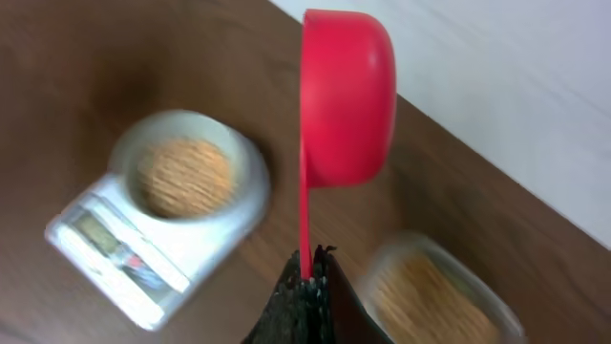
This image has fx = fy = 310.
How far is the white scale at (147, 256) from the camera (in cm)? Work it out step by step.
Physical size ≈ 21.8 cm
Opposite edges: (94, 283), (235, 131)
Size in pixels = √((235 − 94)² + (283 − 131)²) = 207 px
Distance = focal length × physical size ÷ size in pixels = 310 × 21.8 ÷ 207 = 32.6 cm
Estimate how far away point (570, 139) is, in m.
0.379
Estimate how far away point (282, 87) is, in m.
0.469
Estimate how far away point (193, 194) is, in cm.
33.0
